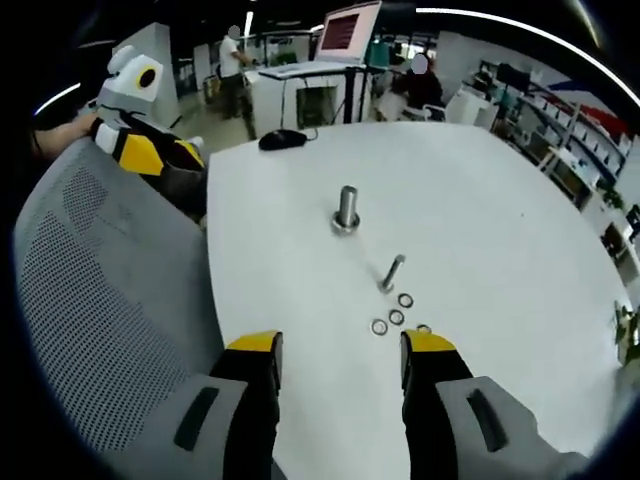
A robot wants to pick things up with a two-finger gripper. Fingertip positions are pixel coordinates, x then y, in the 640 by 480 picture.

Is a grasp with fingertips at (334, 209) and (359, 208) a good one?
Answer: Yes

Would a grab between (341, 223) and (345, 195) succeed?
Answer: Yes

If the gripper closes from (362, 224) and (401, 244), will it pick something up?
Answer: No

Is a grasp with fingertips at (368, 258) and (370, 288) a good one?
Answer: No

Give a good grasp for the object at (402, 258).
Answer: [[366, 279], [414, 270]]

